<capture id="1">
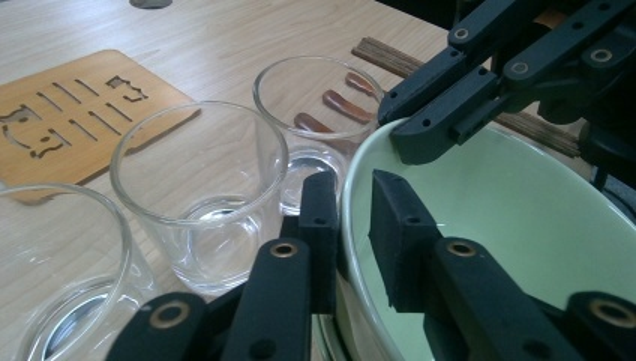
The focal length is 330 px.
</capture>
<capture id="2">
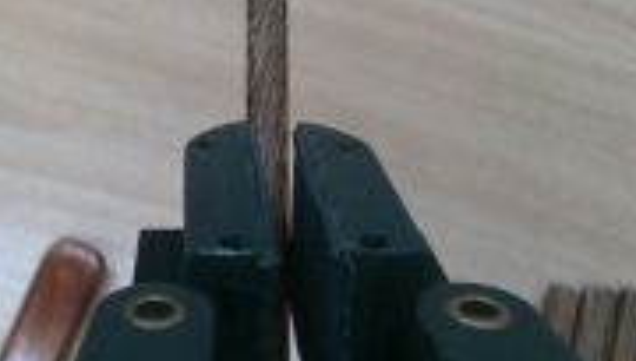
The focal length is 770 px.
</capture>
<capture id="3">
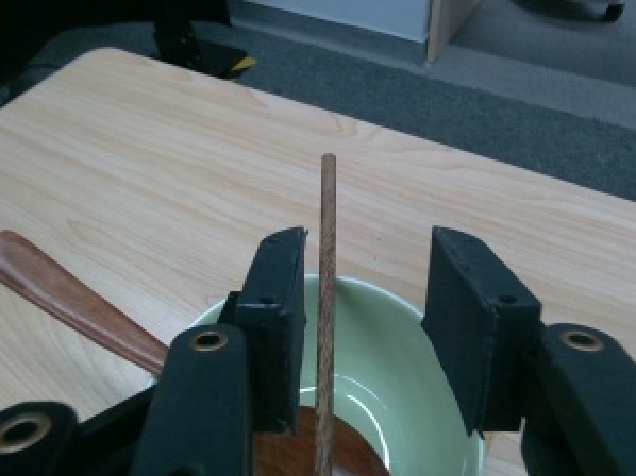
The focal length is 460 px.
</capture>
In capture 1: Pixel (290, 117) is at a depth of 225 millimetres.
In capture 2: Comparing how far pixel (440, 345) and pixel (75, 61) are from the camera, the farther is pixel (75, 61).
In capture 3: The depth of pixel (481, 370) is 72 millimetres.
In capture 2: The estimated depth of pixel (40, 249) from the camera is 189 millimetres.
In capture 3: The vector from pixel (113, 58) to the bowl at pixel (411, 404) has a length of 425 millimetres.
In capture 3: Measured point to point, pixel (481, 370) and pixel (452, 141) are 1217 millimetres apart.
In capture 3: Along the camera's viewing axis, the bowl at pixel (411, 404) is 197 millimetres out.
